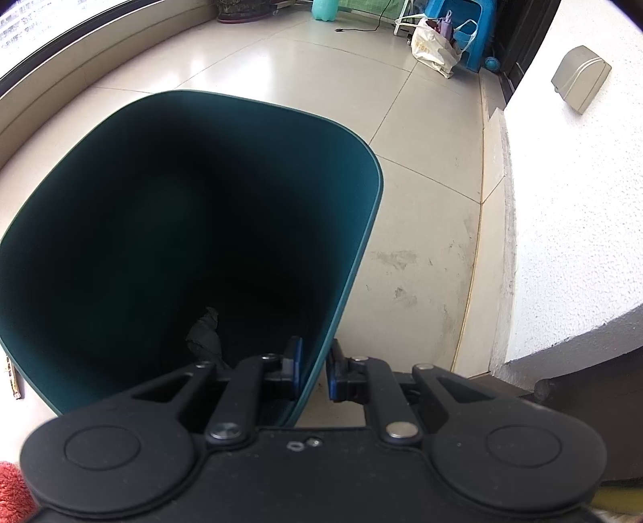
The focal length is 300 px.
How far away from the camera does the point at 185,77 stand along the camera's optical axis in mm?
708

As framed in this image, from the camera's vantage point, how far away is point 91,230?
0.574 ft

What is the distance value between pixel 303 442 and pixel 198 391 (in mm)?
34

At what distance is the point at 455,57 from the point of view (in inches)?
35.07

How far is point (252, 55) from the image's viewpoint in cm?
80.2

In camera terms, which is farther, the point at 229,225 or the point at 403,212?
the point at 403,212

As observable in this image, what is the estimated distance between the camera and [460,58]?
3.019 ft

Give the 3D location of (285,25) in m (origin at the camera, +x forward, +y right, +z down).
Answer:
(1.005, -0.152, -1.120)

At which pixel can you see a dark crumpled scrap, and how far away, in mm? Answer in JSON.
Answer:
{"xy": [205, 336], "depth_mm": 317}

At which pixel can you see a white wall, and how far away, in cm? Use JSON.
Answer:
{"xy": [570, 209], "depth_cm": 28.5}

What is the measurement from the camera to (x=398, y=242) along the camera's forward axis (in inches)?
19.90

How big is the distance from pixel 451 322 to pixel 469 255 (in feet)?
0.487

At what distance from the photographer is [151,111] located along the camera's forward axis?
164mm

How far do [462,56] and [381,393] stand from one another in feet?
5.044

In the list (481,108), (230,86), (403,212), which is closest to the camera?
(403,212)

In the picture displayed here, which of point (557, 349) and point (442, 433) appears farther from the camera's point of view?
point (557, 349)

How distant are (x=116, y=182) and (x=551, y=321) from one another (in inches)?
17.63

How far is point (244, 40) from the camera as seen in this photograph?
882 mm

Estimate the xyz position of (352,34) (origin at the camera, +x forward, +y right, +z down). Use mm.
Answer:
(1024, 147, -1074)
